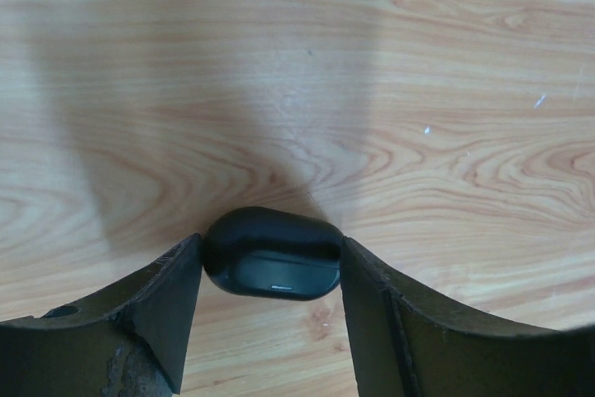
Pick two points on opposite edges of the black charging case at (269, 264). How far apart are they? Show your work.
Real size ≈ 3.5 cm
Edge pixels: (267, 296), (275, 210)
Size in pixels = √((275 − 267)² + (296 − 210)²) = 86 px
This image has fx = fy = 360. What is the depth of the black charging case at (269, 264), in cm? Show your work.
Depth = focal length × real size ÷ size in pixels = 360 × 3.5 ÷ 86 = 14.7 cm
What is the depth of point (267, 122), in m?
0.138
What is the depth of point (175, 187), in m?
0.140
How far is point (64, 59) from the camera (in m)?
0.109
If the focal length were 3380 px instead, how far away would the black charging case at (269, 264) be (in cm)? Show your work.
Depth = focal length × real size ÷ size in pixels = 3380 × 3.5 ÷ 86 = 137.6 cm
